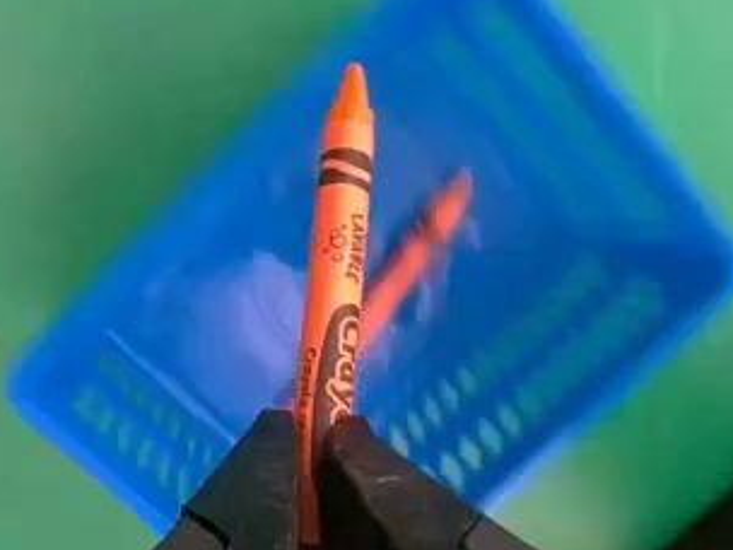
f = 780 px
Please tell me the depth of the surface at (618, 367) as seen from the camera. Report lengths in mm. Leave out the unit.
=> 211
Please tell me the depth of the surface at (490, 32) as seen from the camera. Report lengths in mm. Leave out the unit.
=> 206
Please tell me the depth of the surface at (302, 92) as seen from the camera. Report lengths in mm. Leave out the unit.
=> 180
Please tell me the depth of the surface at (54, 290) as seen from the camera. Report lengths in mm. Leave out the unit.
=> 225
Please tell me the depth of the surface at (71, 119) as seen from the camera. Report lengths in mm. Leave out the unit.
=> 217
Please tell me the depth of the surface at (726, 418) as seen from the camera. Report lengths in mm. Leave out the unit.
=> 283
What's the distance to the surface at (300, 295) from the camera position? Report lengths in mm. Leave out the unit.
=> 239
